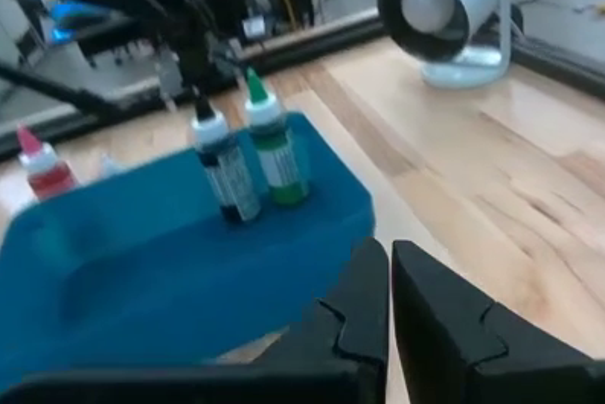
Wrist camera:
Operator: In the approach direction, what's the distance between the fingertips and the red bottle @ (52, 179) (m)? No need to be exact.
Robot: Looks like 0.30 m.
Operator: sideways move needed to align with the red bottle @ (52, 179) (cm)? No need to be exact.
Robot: Approximately 26 cm left.
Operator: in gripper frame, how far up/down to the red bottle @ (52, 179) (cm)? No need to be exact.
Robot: The gripper should go 10 cm down.
